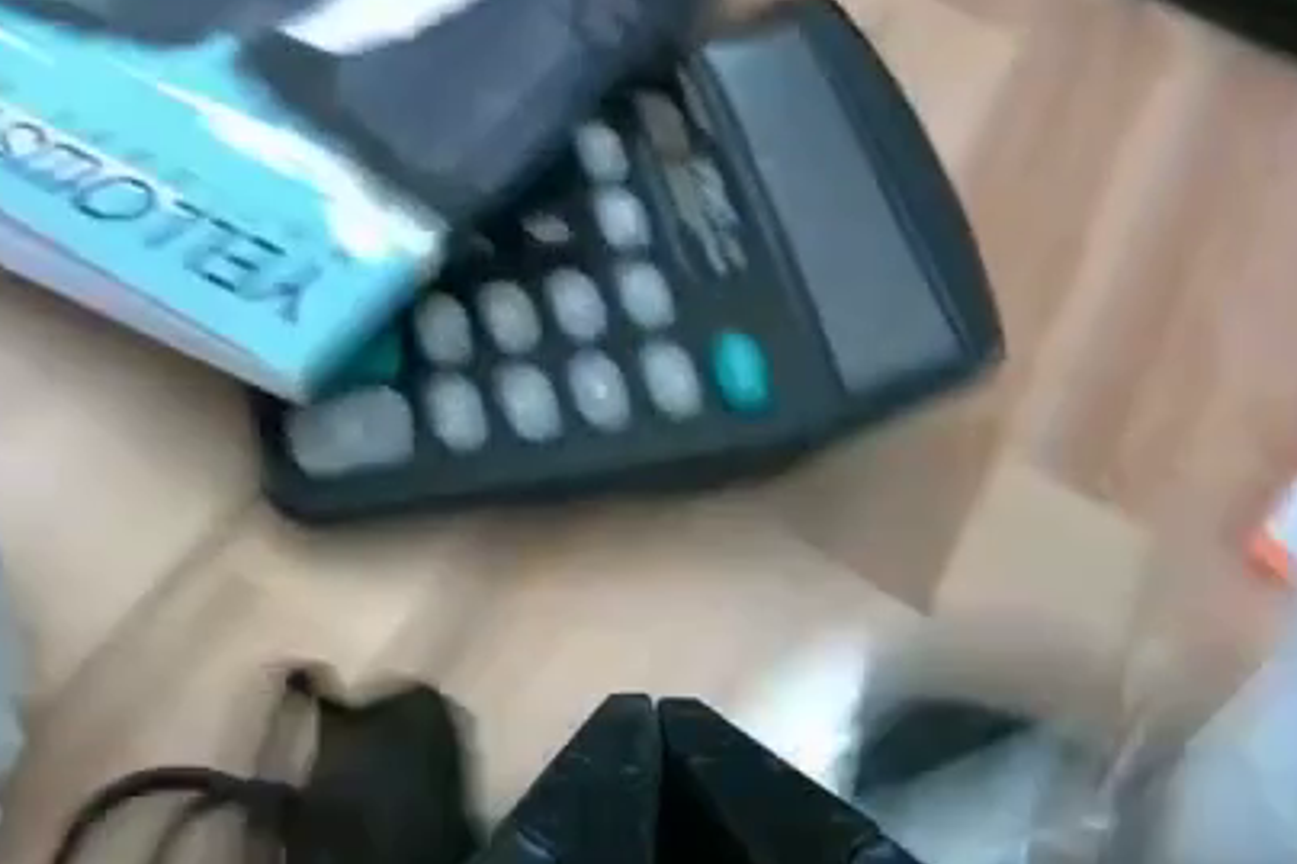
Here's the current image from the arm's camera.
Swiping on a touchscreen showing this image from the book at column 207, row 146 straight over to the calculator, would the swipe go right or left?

right

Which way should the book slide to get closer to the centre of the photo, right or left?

right

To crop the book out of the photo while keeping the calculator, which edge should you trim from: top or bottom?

top

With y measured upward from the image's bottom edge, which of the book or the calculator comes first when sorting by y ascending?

the calculator

